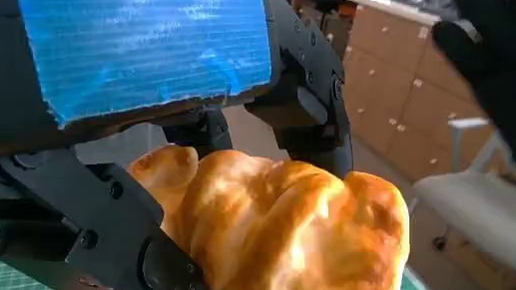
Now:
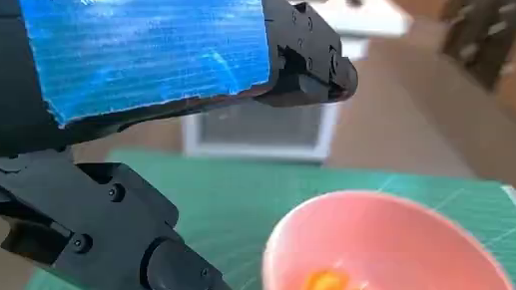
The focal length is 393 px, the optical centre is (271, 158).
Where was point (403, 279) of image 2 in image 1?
out of view
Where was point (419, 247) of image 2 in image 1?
out of view
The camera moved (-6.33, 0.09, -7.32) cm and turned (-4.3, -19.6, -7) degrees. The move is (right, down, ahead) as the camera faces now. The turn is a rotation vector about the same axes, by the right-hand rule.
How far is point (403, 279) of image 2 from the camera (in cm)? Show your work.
Same point in image 1: out of view, so can't triangulate
Depth ≈ 36.4 cm
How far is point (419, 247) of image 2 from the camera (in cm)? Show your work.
Same point in image 1: out of view, so can't triangulate
Depth ≈ 36.3 cm
